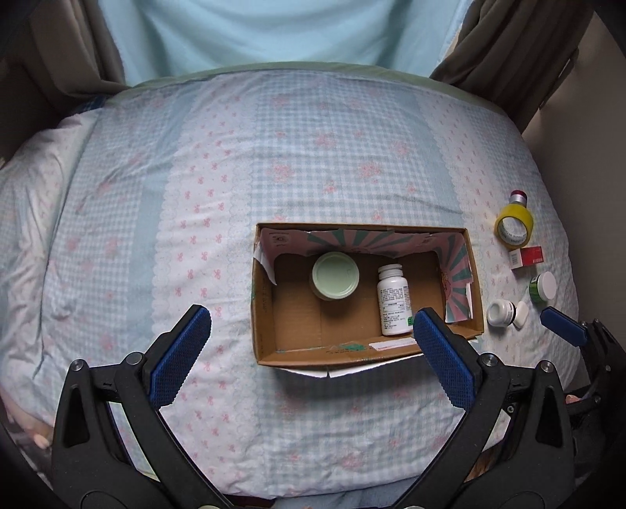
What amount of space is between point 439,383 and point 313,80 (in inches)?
28.53

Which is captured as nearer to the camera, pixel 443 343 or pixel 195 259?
pixel 443 343

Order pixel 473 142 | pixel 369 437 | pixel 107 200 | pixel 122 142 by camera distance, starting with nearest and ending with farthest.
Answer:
pixel 369 437 < pixel 107 200 < pixel 122 142 < pixel 473 142

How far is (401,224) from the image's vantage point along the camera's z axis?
0.418 m

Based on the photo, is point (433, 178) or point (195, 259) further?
point (433, 178)

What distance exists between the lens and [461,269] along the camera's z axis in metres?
0.324

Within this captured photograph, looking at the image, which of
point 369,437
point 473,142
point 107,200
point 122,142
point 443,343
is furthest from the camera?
point 473,142

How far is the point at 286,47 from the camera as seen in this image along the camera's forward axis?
2.220ft

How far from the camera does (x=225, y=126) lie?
0.460 meters

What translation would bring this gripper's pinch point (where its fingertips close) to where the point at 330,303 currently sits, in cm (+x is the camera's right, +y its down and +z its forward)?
(2.7, 6.3, 23.1)

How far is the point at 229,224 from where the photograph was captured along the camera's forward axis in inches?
15.32

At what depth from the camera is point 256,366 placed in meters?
0.321

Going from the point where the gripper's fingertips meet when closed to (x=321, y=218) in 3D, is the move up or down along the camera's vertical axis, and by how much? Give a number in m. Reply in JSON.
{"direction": "up", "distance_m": 0.072}

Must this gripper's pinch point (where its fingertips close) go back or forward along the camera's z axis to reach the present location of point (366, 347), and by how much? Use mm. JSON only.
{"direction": "forward", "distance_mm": 159}

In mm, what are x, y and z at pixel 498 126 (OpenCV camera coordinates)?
(616, -378, 557)

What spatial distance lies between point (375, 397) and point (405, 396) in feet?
0.178

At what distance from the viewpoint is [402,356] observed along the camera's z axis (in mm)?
255

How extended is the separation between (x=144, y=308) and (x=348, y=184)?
1.403 ft

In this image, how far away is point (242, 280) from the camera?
36.1 cm

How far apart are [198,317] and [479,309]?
0.352 m

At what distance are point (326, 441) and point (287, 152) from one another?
51.6 centimetres

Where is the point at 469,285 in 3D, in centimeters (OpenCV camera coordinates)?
(23.3, 6.8, 30.0)

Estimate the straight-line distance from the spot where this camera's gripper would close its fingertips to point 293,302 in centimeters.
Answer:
23.3

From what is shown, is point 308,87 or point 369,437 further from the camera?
point 308,87

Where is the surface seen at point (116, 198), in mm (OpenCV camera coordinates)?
(-423, -89, 388)

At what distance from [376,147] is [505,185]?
0.383 metres

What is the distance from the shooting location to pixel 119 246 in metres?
0.357
